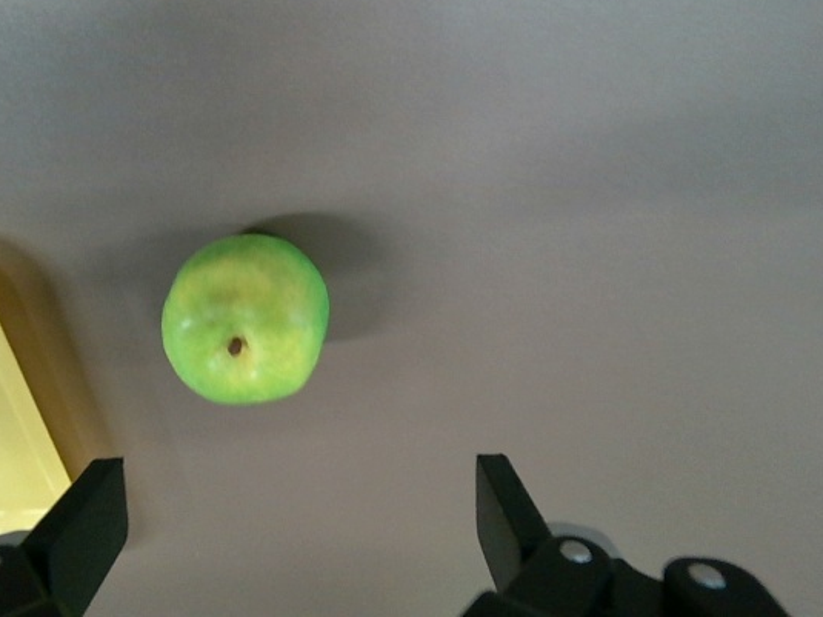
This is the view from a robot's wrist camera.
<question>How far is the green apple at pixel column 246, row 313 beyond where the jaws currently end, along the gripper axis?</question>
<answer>Looks like 10.2 cm.</answer>
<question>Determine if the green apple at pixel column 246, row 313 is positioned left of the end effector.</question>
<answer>Yes</answer>
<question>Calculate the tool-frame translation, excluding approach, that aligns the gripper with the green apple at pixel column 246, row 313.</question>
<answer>The gripper should go 2.9 cm left and 2.0 cm up.</answer>
